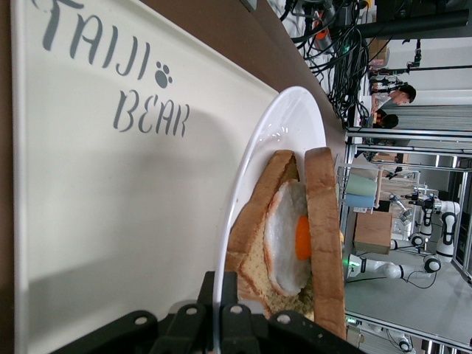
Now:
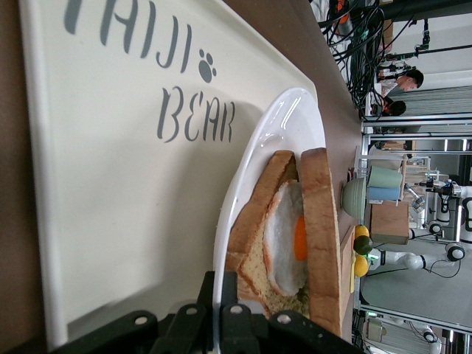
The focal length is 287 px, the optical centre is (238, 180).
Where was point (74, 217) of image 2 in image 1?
[41, 178]
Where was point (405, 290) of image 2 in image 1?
[383, 298]
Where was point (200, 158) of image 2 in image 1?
[152, 147]
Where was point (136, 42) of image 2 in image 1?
[99, 56]
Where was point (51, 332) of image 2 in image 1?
[18, 254]
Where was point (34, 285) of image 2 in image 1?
[8, 219]
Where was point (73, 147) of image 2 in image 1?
[43, 128]
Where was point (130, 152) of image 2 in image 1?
[89, 136]
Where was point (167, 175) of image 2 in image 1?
[120, 157]
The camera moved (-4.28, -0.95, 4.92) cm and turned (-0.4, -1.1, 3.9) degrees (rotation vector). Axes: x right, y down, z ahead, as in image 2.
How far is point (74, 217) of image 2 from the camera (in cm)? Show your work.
In image 1: (41, 178)
Lens distortion: small
With the camera's turn undone = (41, 178) rotated by (0.4, 1.1, -3.9) degrees = (49, 189)
Shift in y = 189 - 217 = -28 px
Pixels from centre = 189 - 180 = 9 px
Depth = (focal length * move down - pixels from centre * move ahead) / shift = (287 * (-0.95) - 9 * 4.92) / (-28) = (-272.65 - 44.28) / (-28) = -316.93 / (-28) = 11.3 cm
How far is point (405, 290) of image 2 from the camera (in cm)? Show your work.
In image 1: (383, 298)
Lens distortion: small
With the camera's turn undone = (383, 298) rotated by (0.4, 1.1, -3.9) degrees = (397, 286)
Shift in x = 397 - 405 = -8 px, too small to triangulate
Depth by eye: about 227.5 cm
